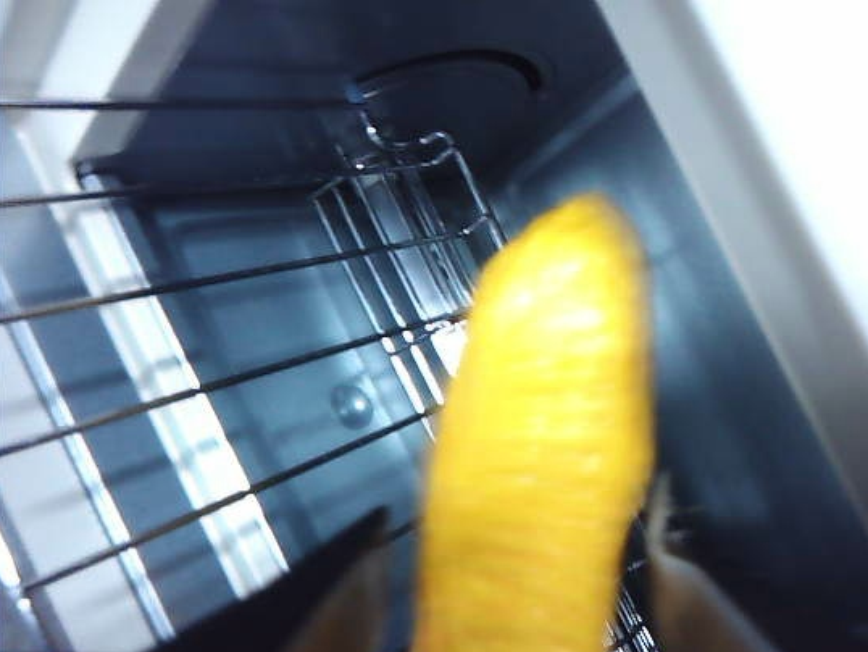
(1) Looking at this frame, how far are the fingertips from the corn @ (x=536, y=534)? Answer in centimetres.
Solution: 1.8 centimetres
